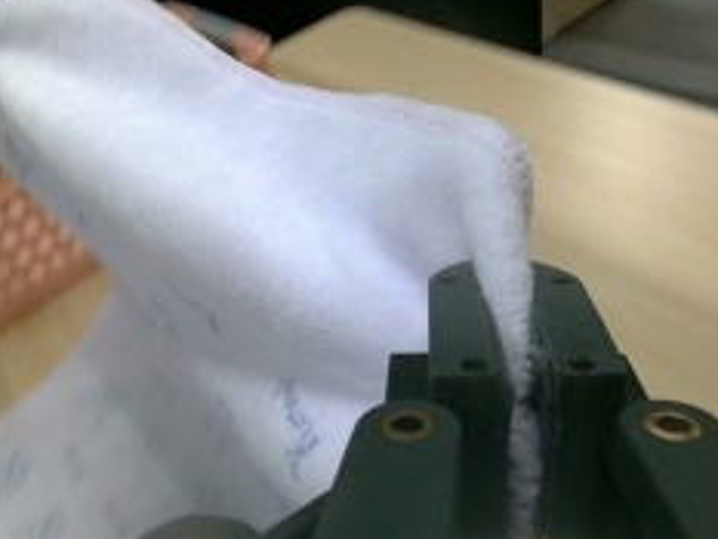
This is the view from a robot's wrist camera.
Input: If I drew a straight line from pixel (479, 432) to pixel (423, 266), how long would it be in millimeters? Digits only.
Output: 51
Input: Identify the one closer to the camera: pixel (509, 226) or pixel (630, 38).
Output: pixel (509, 226)
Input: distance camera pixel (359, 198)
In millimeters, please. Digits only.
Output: 137
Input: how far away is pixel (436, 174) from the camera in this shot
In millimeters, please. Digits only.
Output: 124
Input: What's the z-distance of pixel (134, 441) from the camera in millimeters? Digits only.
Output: 359
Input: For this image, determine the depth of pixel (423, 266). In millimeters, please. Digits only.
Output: 122
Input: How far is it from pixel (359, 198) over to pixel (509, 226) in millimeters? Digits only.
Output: 41
